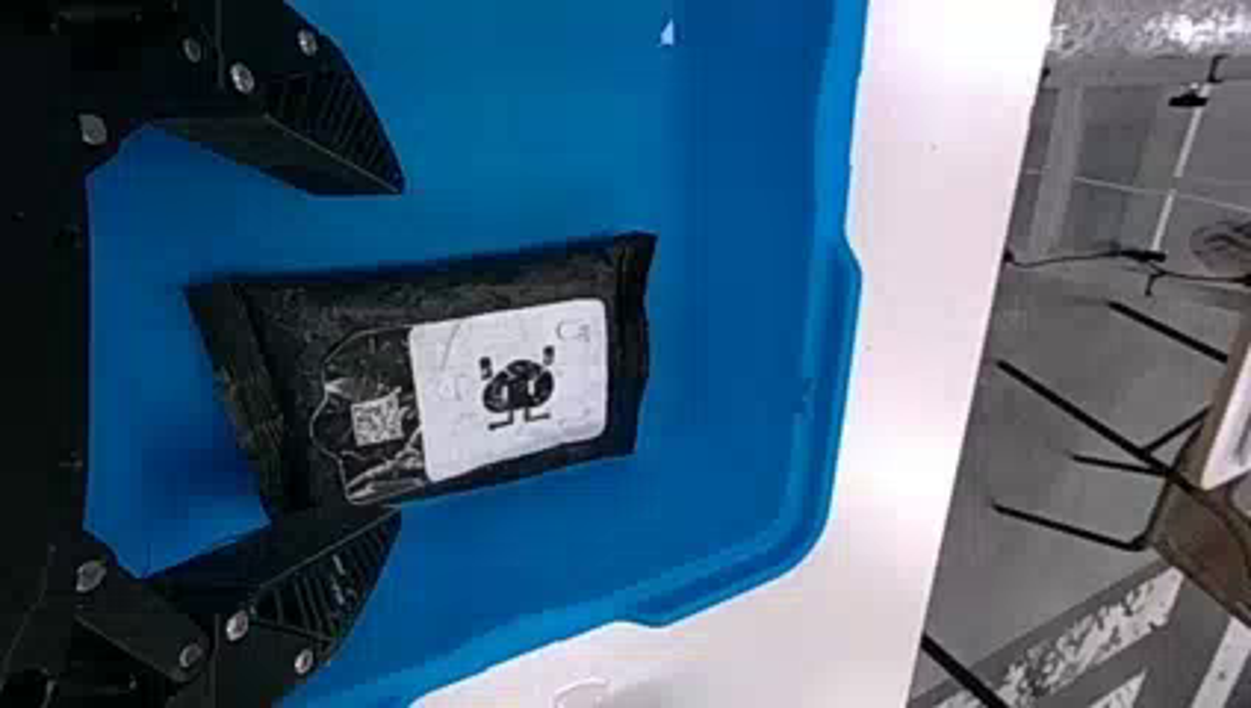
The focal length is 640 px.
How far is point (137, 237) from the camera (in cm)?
17.3
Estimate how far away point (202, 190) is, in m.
0.177
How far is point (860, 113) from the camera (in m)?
0.277
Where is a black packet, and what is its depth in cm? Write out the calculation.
Pixel: (423, 382)
Edges: (223, 400), (648, 353)
Size in pixels = √((648 − 223)² + (400 − 353)²) = 428 px
True size ≈ 13.8 cm
Distance from the camera = focal length × true size / size in pixels = 640 × 13.8 / 428 = 20.6 cm
